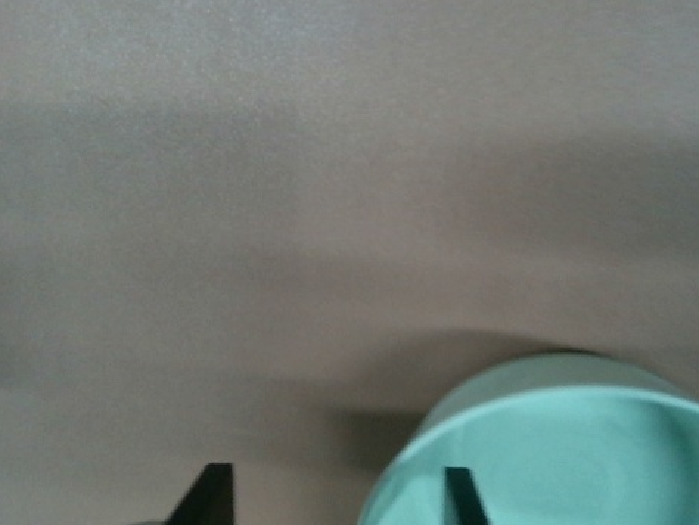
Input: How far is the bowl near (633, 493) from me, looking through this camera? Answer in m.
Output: It's 0.173 m away.
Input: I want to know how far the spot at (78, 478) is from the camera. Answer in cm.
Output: 22.4 cm.
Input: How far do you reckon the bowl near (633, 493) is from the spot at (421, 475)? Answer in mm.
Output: Approximately 68 mm.
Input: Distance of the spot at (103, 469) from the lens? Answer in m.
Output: Somewhere near 0.220 m.
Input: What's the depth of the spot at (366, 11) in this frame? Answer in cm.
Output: About 15.6 cm from the camera.
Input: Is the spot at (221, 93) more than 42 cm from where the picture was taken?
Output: no
